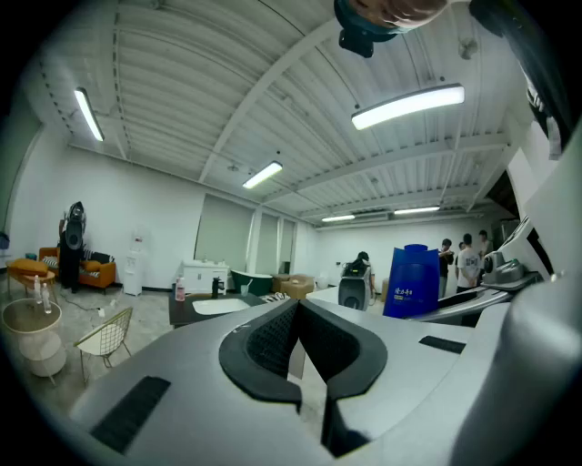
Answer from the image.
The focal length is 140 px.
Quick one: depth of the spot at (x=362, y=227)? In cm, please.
478.5
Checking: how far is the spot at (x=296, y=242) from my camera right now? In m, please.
5.141
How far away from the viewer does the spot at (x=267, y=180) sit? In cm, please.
306.0
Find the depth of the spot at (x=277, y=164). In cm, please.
192.8
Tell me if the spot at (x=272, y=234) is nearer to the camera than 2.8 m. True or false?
false
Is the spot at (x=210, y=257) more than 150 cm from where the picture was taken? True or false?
true
